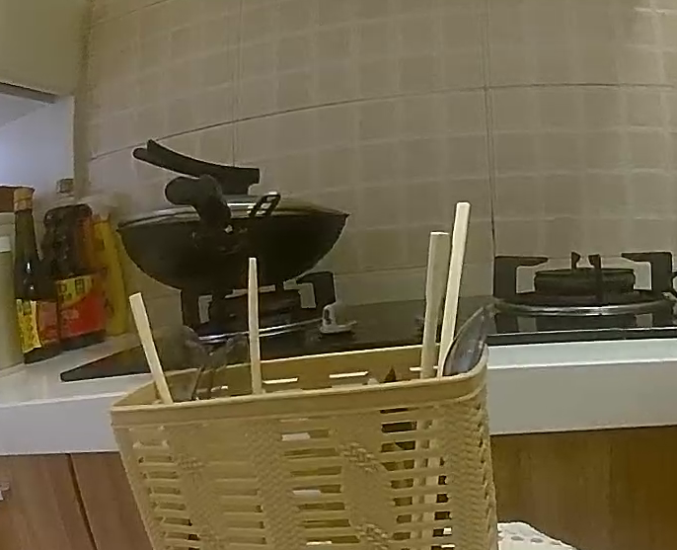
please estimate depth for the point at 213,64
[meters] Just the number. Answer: 1.123
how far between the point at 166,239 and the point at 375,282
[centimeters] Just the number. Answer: 44.9
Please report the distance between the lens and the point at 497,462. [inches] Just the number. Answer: 17.0
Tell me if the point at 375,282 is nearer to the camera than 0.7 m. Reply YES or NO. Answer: NO
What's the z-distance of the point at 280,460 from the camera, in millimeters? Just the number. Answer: 257
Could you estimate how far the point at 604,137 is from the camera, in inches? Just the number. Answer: 37.2
